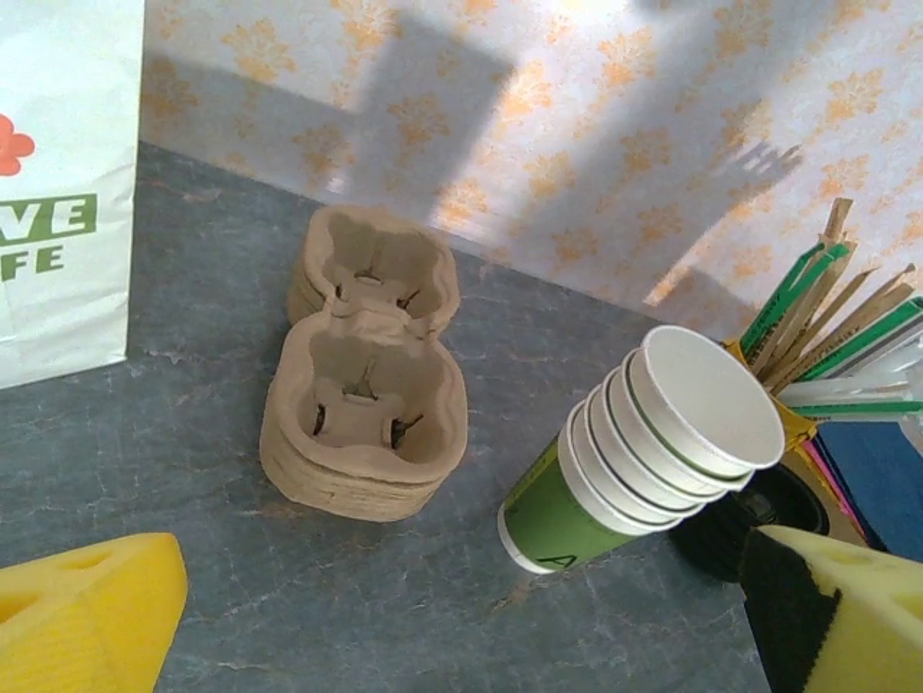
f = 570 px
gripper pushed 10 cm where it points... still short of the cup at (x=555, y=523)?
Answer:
yes
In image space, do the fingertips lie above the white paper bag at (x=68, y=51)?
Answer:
no
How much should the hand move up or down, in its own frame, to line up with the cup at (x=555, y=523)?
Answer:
down: 17.2 cm
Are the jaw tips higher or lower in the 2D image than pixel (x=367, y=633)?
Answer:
higher
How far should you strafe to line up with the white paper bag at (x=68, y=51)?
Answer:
left: 14.3 cm
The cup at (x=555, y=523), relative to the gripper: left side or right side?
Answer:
right
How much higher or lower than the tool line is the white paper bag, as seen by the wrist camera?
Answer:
up: 8.0 cm
